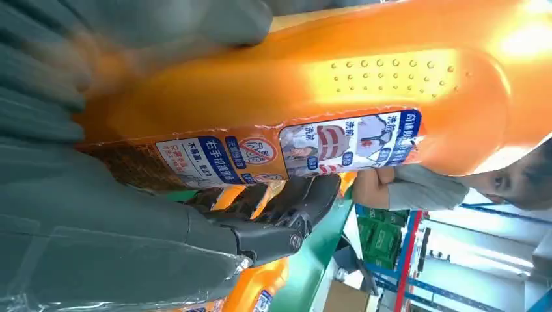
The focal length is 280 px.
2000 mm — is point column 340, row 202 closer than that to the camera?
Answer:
Yes.
